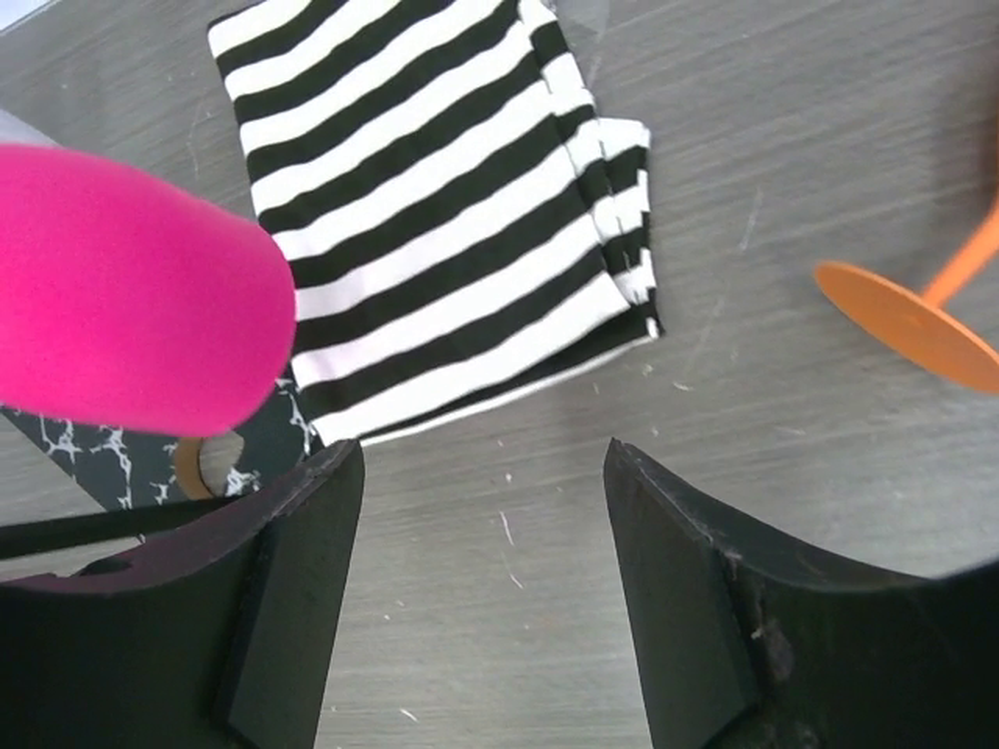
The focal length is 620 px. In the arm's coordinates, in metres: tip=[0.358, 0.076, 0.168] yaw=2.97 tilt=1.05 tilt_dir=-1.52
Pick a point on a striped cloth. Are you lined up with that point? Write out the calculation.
Striped cloth: pixel (453, 203)
Spot straight below the gripper: (606, 457)
Error right in the picture ≈ -0.073 m
Error up in the picture ≈ 0.133 m
Picture right, in the arm's axes = (cos(yaw), sin(yaw)) = (cos(2.97), sin(2.97)) = (-0.985, 0.171)
Picture up, in the arm's axes = (-sin(yaw), cos(yaw)) = (-0.171, -0.985)
Move = error right · picture right + error up · picture up = -0.073 · (-0.985, 0.171) + 0.133 · (-0.171, -0.985) = (0.049, -0.143) m
New position = tip + move = (0.358, 0.076) + (0.049, -0.143) = (0.407, -0.067) m
Distance to move = √(0.049² + (-0.143)²) = 0.151 m
Lined up (within 0.02 m)? 0.151 ≥ 0.02, so no
